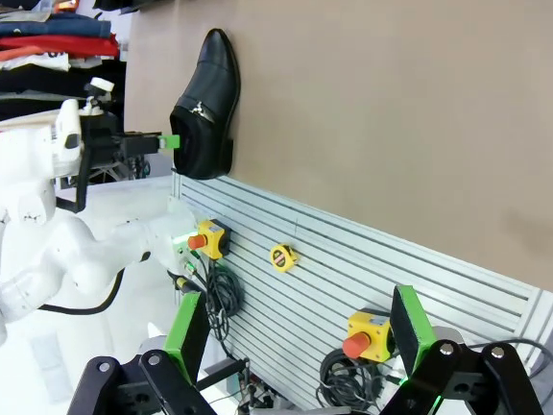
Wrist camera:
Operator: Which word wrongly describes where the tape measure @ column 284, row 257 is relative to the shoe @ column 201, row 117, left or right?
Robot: left
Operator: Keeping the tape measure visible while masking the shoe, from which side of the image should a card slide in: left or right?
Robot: left
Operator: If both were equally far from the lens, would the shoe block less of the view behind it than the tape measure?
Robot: no
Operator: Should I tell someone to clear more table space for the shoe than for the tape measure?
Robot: yes
